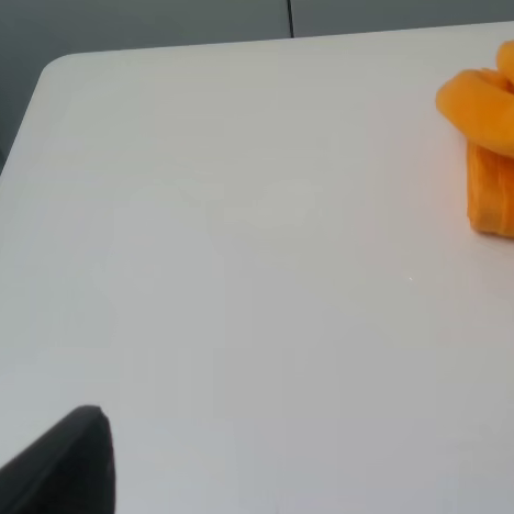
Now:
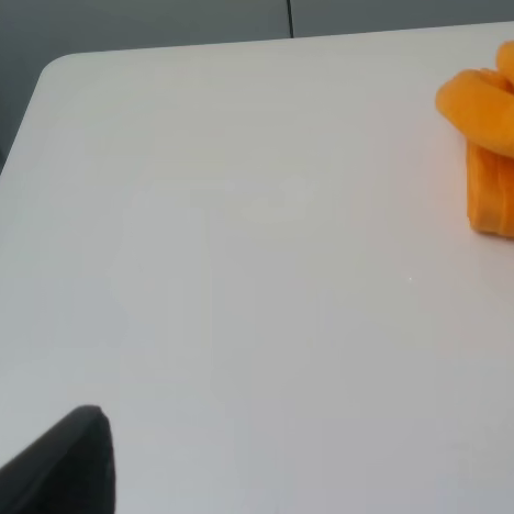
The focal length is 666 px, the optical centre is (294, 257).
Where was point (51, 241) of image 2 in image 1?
[50, 241]
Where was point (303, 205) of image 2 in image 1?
[303, 206]
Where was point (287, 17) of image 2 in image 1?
[287, 16]
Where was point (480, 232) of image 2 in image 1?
[480, 232]
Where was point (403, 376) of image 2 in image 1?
[403, 376]
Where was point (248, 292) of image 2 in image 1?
[248, 292]
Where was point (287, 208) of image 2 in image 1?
[287, 208]
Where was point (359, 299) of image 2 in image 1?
[359, 299]
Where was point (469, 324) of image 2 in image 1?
[469, 325]
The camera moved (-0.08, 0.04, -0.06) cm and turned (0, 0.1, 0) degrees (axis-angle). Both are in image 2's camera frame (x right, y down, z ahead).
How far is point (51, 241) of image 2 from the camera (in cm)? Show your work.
Match in image 1: (50, 241)
Lens distortion: small
Corrected for the turn = (50, 241) rotated by (0, -0.1, 0) degrees = (49, 241)
Shift in x = 49 - 51 = -2 px, too small to triangulate
Estimated depth ~ 50.2 cm
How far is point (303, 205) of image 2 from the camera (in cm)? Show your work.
Match in image 1: (303, 206)
Lens distortion: small
Corrected for the turn = (303, 206) rotated by (0, -0.1, 0) degrees = (302, 206)
Shift in x = 302 - 303 = -1 px, too small to triangulate
Estimated depth ~ 50.9 cm
